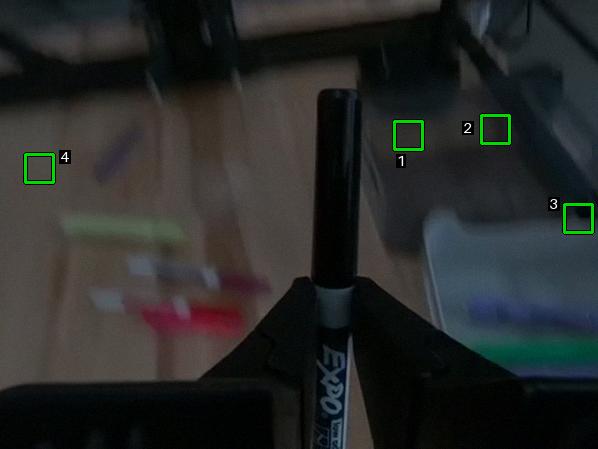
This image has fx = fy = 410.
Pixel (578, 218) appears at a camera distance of 37.3 centimetres.
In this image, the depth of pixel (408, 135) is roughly 46.2 centimetres.
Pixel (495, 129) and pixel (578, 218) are 13.8 centimetres apart.
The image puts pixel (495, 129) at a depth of 45.8 centimetres.
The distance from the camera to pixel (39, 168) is 46.3 centimetres.
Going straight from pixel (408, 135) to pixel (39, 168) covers 42.7 centimetres.
